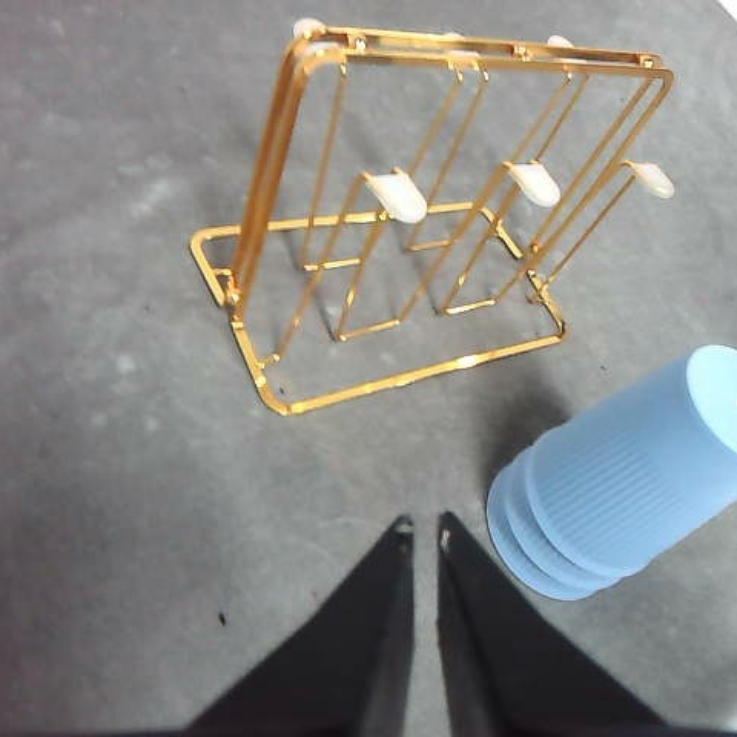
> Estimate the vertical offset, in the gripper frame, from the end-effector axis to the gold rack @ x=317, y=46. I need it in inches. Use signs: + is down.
-3.7
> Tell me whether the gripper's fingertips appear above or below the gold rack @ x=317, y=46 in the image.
below
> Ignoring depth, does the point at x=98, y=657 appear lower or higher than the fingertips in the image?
lower
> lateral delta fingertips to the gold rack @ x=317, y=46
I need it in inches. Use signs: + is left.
1.7
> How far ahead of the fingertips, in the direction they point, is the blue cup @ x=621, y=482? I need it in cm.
15.2
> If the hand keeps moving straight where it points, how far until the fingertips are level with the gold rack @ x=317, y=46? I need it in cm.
19.6
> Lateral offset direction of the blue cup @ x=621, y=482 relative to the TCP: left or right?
right
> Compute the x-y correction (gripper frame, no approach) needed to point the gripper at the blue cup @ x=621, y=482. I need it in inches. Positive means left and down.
-3.2, 3.0
